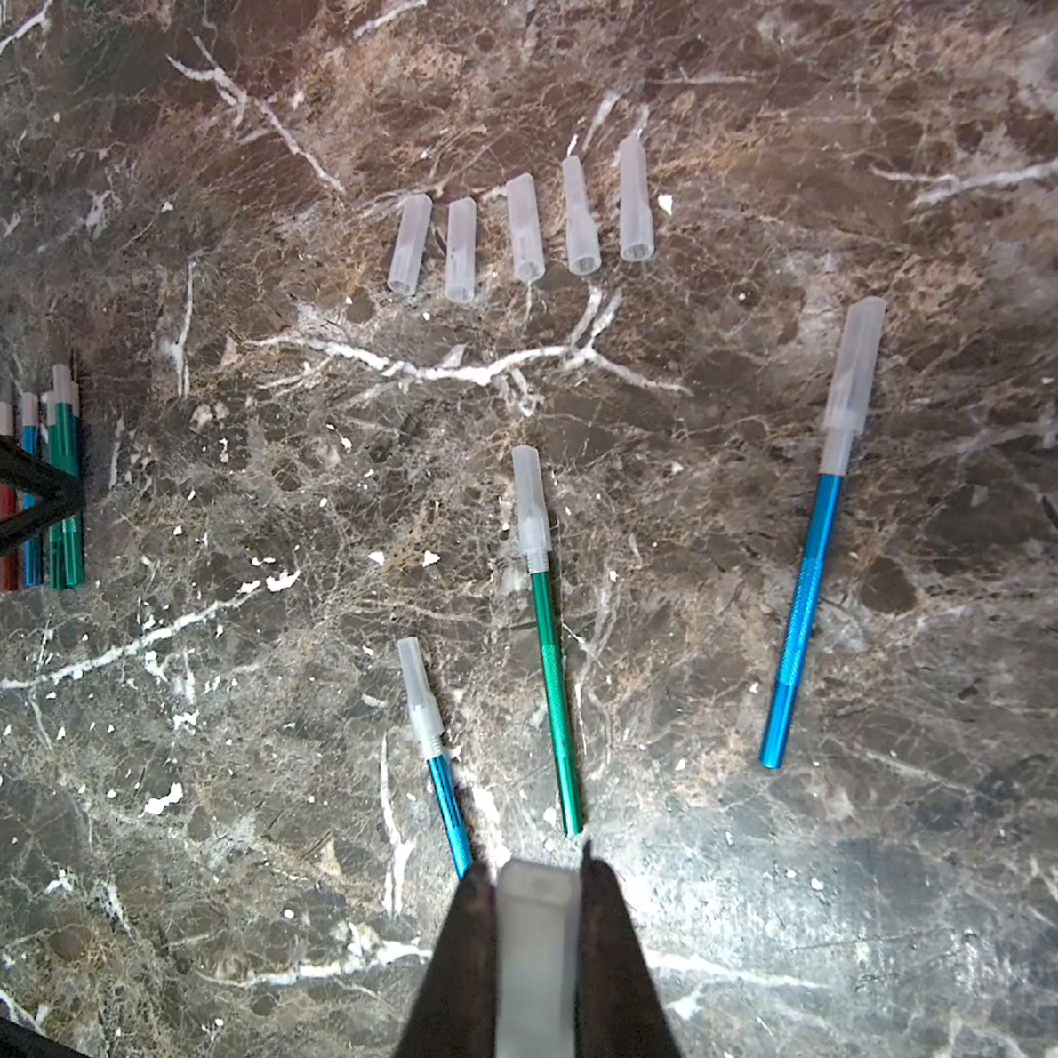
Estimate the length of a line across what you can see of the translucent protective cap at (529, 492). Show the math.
Physical size ≈ 4.8 cm
Edges: (525, 446), (538, 572)
Apparent size = sqrt((538 - 525)^2 + (572 - 446)^2) = 127 px
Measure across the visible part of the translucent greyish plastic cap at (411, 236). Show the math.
Physical size ≈ 4.4 cm
Edges: (399, 295), (420, 193)
Apparent size = sqrt((420 - 399)^2 + (295 - 193)^2) = 104 px
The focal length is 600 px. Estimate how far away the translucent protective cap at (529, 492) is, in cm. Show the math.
Depth = focal length * physical size / apparent size = 600 * 4.8 / 127 = 22.7 cm
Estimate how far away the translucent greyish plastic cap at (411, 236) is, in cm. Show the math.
Depth = focal length * physical size / apparent size = 600 * 4.4 / 104 = 25.4 cm
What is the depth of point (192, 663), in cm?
31.9
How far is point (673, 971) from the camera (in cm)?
21.7
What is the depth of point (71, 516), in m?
0.357
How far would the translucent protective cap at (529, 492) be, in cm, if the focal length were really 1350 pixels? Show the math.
Depth = focal length * physical size / apparent size = 1350 * 4.8 / 127 = 51.0 cm
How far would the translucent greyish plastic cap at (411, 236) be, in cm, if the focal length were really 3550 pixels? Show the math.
Depth = focal length * physical size / apparent size = 3550 * 4.4 / 104 = 150.2 cm
